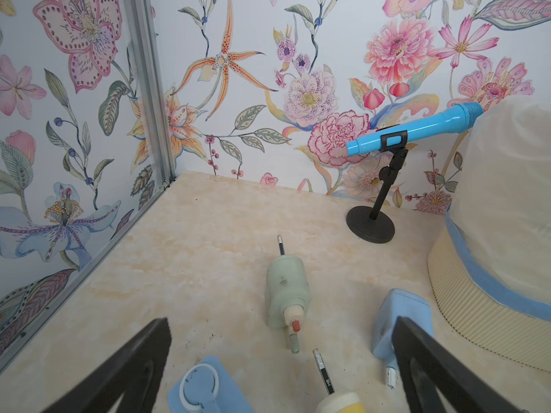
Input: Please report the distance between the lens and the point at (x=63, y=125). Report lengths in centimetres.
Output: About 37 centimetres
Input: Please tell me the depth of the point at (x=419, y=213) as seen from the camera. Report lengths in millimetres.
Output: About 620 millimetres
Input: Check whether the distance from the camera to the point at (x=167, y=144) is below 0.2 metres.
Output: No
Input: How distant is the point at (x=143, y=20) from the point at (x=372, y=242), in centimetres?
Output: About 63 centimetres
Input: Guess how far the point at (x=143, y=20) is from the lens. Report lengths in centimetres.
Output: About 45 centimetres
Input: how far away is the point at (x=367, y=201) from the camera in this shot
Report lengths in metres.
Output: About 0.63 metres
